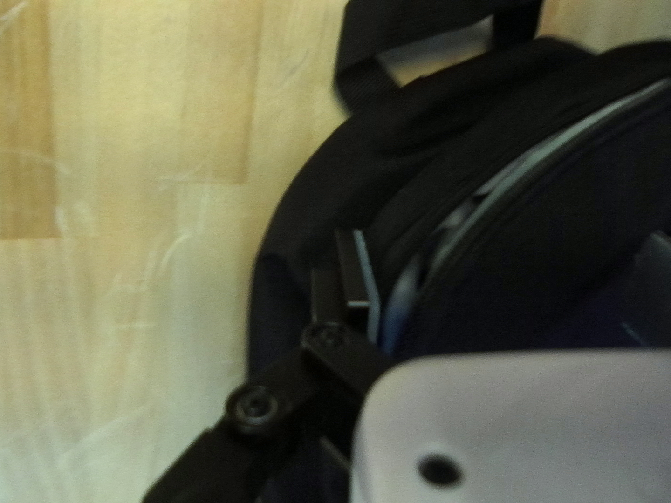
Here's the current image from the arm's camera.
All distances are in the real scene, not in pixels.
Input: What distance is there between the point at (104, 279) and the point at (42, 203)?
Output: 3.4 centimetres
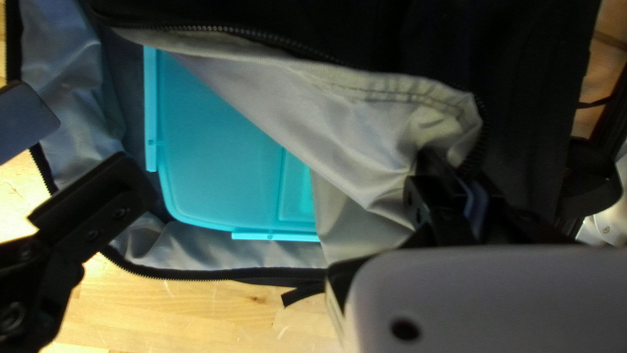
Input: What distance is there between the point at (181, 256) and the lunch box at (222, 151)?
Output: 8.8 centimetres
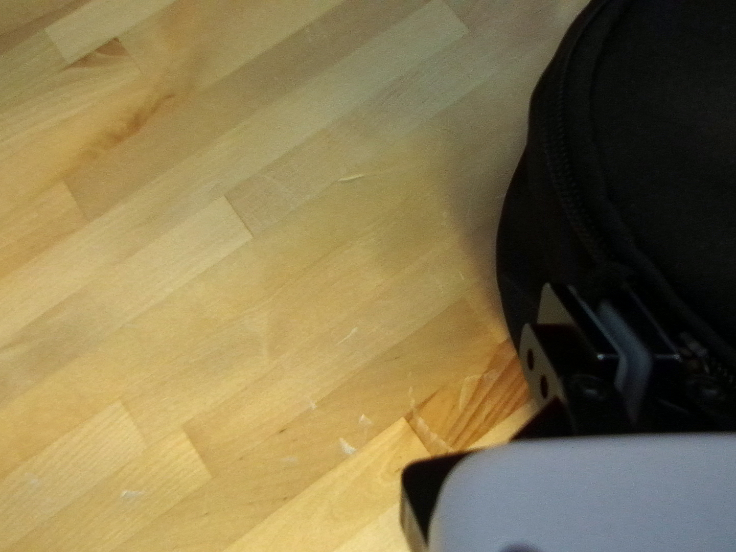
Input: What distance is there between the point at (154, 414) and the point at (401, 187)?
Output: 16.2 centimetres
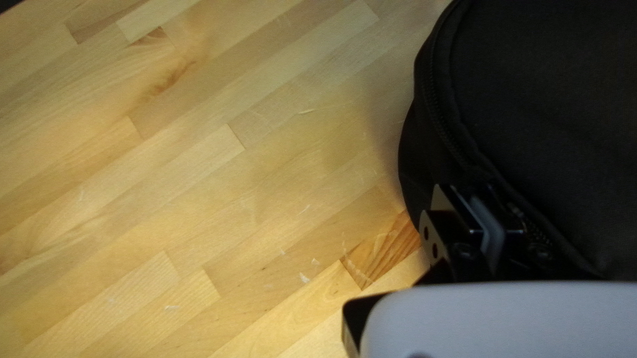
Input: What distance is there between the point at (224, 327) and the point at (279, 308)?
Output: 4.2 centimetres
